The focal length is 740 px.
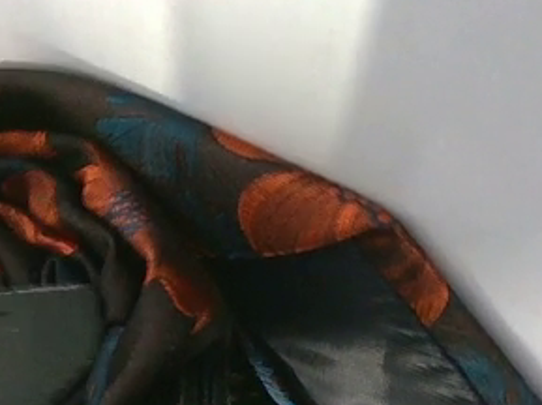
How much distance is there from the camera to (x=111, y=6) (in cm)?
9.7

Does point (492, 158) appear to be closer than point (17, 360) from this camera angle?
Yes

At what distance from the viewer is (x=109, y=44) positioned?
0.104 m

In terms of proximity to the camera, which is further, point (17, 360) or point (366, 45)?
point (17, 360)

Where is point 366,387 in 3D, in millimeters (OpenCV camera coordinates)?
(15, 30, 119)

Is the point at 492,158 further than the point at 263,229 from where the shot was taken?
No

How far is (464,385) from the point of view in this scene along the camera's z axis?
108mm

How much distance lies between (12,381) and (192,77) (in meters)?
0.059

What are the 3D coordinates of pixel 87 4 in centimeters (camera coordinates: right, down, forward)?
(-2.5, -2.7, 10.0)

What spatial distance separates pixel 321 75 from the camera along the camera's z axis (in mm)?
84

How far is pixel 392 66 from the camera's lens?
77mm

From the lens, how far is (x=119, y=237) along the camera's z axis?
0.118 metres

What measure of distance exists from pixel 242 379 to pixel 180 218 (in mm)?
27

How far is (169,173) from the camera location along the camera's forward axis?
11.0 cm

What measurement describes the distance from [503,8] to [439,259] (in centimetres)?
4.0

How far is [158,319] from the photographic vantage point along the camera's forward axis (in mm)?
111

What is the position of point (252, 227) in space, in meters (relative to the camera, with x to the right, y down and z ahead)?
(-0.003, 0.004, 0.108)

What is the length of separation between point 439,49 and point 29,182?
76 mm

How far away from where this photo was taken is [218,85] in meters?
0.097

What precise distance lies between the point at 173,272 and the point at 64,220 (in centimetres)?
2.4
